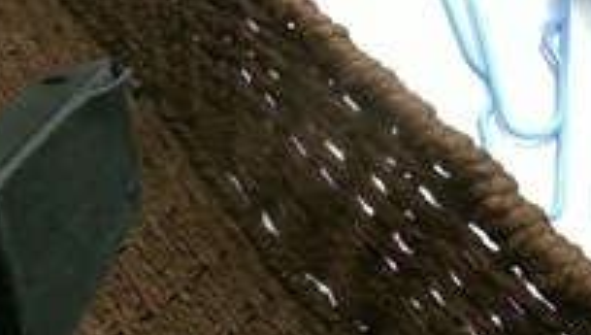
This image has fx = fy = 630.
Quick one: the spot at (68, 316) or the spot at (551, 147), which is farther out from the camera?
the spot at (551, 147)
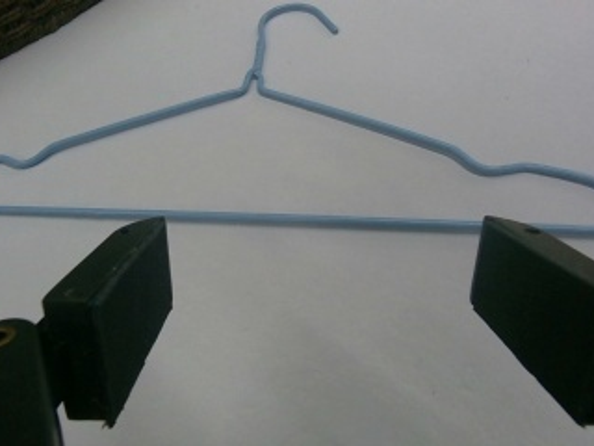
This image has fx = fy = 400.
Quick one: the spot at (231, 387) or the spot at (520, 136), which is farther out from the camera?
the spot at (520, 136)
